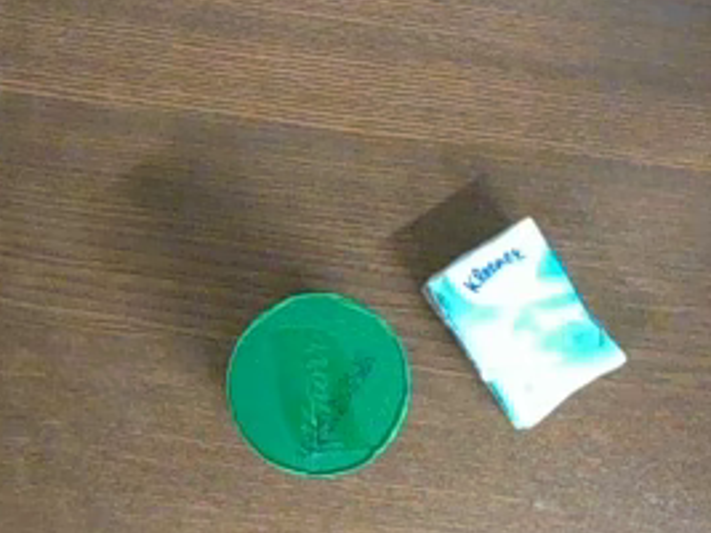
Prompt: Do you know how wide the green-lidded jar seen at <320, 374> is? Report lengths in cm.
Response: Somewhere near 6.5 centimeters.

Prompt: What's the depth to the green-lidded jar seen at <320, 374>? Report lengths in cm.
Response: Approximately 31.0 centimeters.

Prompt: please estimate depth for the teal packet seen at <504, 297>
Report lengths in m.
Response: Its depth is about 0.361 meters.

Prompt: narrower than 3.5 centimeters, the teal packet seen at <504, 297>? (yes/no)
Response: no

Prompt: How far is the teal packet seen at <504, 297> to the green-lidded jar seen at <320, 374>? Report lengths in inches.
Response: That's roughly 4.0 inches.

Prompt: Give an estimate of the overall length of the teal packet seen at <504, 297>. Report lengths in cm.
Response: 7.1 centimeters, roughly.

